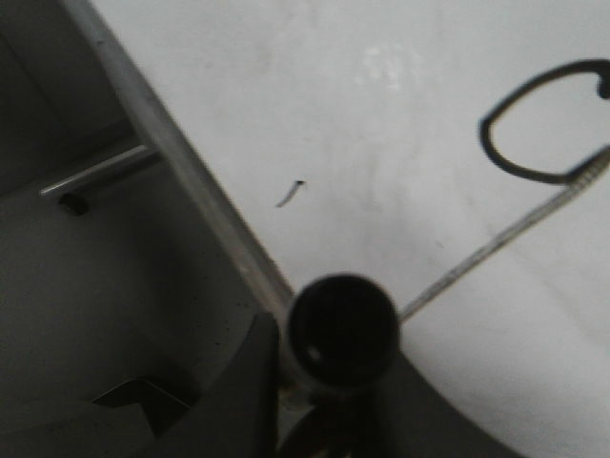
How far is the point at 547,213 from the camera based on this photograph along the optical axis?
15.1 cm

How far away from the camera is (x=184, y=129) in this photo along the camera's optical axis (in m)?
0.26

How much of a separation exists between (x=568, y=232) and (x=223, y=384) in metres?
0.12

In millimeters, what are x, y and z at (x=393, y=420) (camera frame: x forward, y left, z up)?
(72, -13, -31)

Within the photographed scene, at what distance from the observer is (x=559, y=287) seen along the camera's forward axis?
5.88 inches

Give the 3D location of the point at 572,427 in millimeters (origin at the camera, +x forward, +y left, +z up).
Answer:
(149, -83, -66)

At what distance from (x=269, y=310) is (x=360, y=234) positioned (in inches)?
2.31

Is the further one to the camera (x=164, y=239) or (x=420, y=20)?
(x=164, y=239)

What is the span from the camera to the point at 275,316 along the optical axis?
0.21 meters

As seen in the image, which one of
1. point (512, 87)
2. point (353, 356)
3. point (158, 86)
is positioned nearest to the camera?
point (353, 356)

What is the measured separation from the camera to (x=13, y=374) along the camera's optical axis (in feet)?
2.89

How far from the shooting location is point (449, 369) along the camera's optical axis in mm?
172

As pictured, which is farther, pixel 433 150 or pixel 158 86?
pixel 158 86

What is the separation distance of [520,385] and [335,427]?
0.314 ft

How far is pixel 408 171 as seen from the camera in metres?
0.18

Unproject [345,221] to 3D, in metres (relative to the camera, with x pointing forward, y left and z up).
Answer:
(0.197, -0.016, -0.001)

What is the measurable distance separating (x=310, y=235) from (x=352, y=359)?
149mm

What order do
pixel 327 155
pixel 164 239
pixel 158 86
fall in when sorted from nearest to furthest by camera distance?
pixel 327 155 → pixel 158 86 → pixel 164 239

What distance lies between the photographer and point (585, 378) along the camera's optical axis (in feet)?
0.48

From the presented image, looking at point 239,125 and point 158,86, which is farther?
point 158,86

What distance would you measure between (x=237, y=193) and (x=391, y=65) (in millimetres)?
99

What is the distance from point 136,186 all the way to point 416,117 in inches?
34.79

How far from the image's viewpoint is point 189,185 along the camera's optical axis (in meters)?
0.25
